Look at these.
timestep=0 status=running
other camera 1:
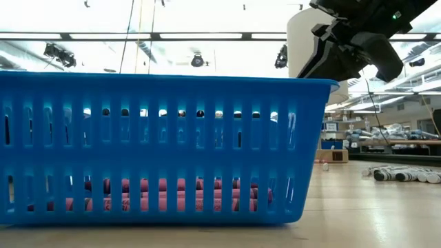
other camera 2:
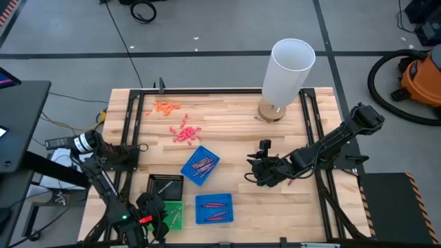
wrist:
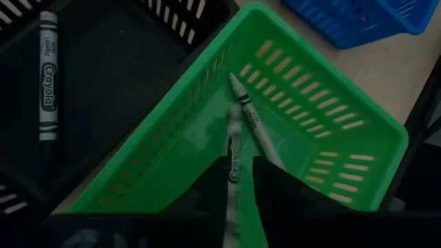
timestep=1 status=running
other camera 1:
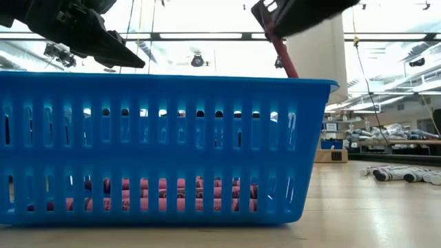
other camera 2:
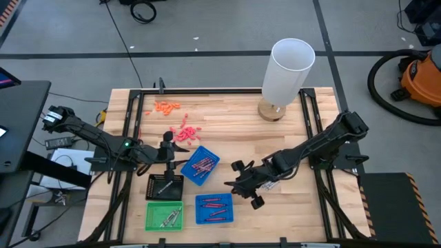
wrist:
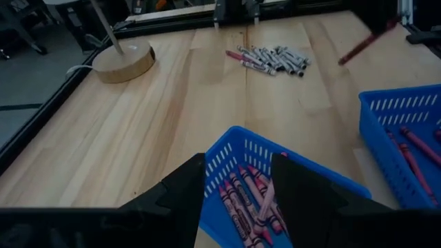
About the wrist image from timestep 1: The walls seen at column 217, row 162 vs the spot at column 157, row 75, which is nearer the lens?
The walls seen at column 217, row 162, I think.
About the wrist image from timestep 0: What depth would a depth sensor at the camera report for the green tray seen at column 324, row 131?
I'd estimate 15.3 cm.
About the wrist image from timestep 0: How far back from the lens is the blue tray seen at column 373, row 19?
14.1 cm from the camera.
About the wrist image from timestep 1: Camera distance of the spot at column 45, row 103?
About 44.7 cm from the camera.
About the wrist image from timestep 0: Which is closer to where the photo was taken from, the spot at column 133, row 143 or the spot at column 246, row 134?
The spot at column 133, row 143, by the look of it.
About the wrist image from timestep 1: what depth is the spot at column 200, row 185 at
Estimated at 8.8 cm.
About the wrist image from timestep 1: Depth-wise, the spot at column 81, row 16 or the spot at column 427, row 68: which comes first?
Should be the spot at column 427, row 68.
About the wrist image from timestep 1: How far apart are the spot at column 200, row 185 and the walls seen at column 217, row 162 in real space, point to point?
Around 17.1 cm, point to point.
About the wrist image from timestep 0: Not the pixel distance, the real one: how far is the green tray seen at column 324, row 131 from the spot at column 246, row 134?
Looks like 5.3 cm.
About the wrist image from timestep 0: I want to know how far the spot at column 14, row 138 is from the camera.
It's 12.6 cm away.
